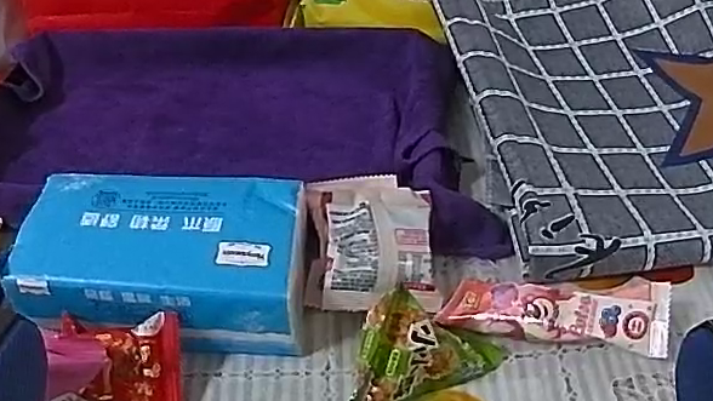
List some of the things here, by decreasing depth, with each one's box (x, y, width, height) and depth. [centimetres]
- pink snack packet: [304, 176, 137, 137]; 39.3 cm
- blue box: [4, 174, 302, 180]; 35.8 cm
- pink snack packet: [435, 277, 238, 82]; 35.0 cm

